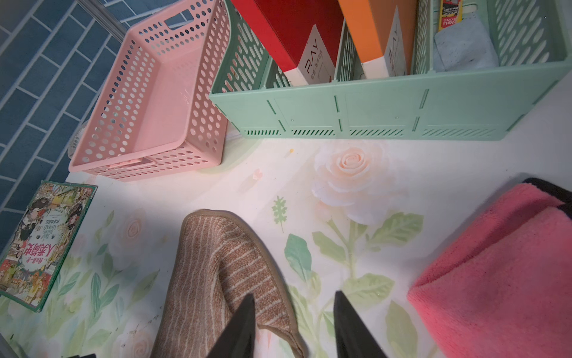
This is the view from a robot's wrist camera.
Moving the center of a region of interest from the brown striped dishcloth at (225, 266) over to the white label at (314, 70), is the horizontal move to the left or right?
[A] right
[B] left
[A]
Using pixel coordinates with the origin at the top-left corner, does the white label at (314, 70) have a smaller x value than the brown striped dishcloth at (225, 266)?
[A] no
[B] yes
[A]
